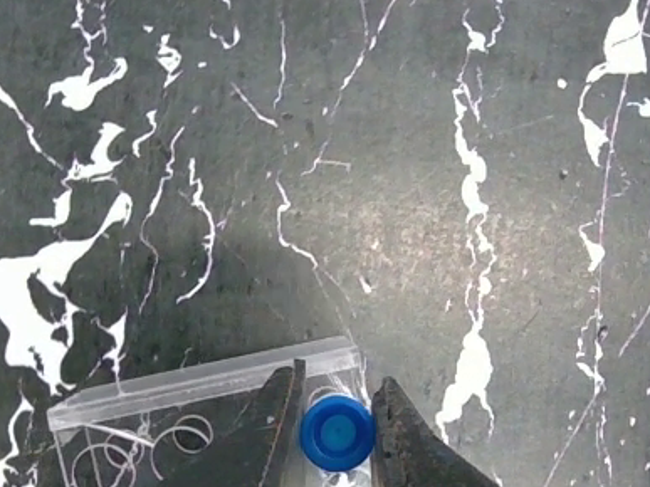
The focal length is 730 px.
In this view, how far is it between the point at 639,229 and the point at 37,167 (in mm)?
175

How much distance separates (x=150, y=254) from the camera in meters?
0.206

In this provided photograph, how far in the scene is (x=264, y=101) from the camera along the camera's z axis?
21.1cm

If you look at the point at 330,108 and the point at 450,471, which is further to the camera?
the point at 330,108

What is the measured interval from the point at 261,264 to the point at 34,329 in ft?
0.214

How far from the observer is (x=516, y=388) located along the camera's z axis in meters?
0.212

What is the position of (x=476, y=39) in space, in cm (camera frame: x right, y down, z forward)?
(4.4, -5.9, 21.6)

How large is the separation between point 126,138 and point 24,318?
5.7cm

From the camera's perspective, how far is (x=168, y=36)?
0.210 meters

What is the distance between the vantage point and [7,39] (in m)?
0.206

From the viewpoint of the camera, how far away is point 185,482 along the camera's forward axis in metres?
0.089

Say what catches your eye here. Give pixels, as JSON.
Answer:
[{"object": "blue-capped clear tube", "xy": [336, 434]}, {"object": "clear tube rack", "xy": [155, 430]}]

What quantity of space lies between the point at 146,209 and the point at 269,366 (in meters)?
0.056

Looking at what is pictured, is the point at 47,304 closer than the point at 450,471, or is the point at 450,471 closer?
the point at 450,471

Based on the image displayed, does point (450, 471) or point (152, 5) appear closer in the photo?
point (450, 471)

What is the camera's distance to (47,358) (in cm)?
20.3

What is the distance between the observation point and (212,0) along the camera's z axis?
0.693ft

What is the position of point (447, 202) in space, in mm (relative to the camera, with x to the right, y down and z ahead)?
(36, -12, 213)
